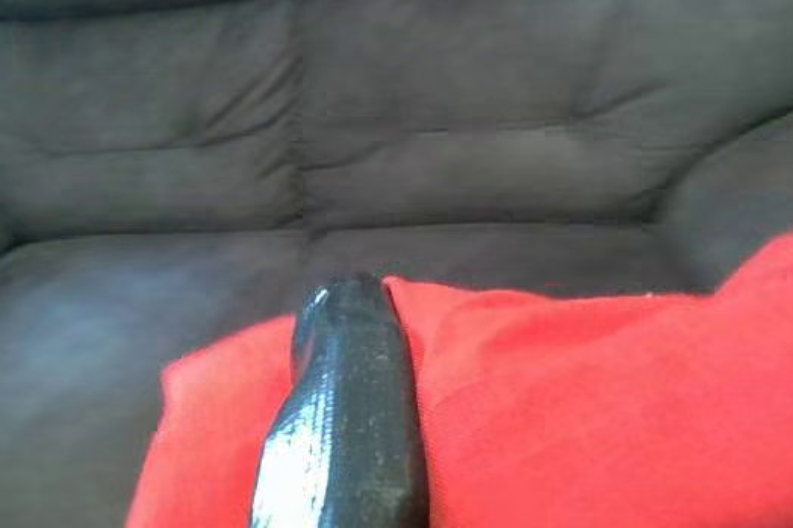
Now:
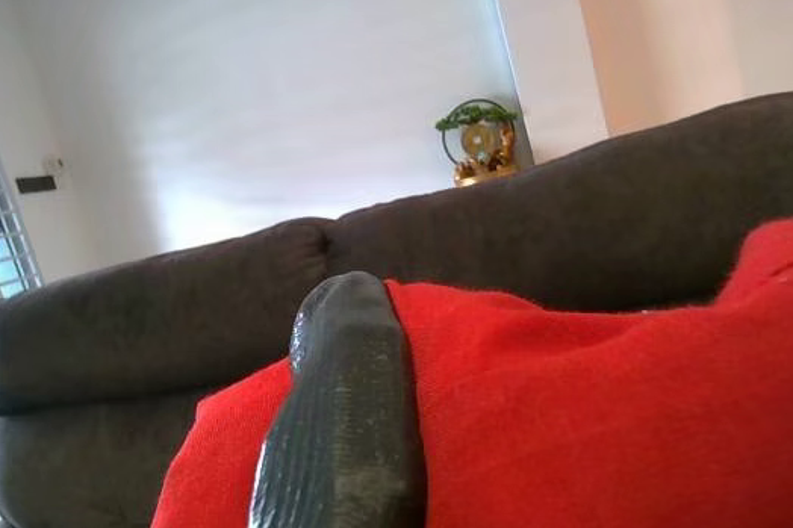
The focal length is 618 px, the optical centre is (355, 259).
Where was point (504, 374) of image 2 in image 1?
on the gripper
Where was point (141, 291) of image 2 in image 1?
out of view
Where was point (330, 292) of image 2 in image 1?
on the gripper
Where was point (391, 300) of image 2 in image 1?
on the gripper
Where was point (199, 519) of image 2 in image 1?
on the gripper
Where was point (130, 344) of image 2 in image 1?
out of view
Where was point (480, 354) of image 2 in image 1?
on the gripper
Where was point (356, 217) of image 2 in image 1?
out of view
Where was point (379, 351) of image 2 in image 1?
on the gripper
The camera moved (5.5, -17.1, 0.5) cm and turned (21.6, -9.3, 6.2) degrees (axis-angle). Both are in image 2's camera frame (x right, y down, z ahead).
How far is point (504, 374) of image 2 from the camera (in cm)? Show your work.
In image 1: it moves with the camera, so can't triangulate
Depth by eye ~ 6.2 cm
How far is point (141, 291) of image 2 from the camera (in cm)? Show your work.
In image 1: out of view, so can't triangulate
Depth by eye ~ 95.4 cm
